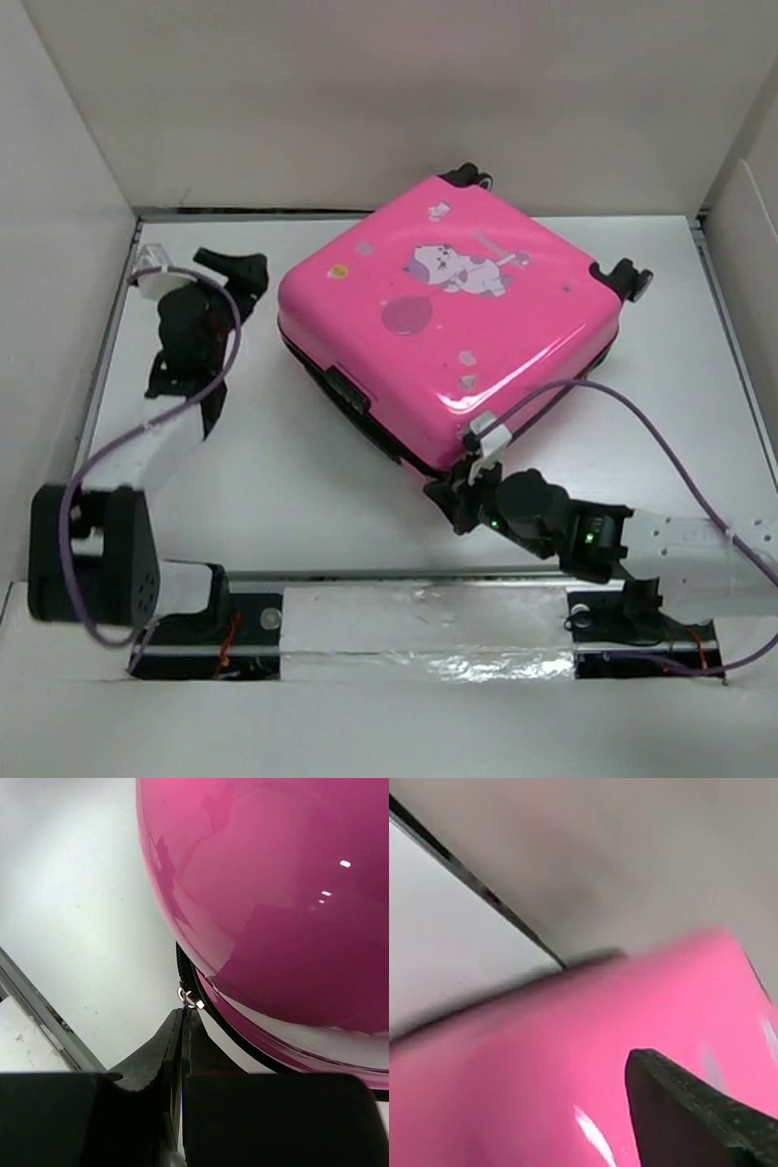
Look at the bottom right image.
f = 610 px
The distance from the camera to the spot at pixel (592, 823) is 0.556 metres.
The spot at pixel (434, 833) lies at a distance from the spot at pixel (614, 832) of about 0.164 metres.
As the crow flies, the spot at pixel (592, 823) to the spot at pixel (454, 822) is 0.125 metres.
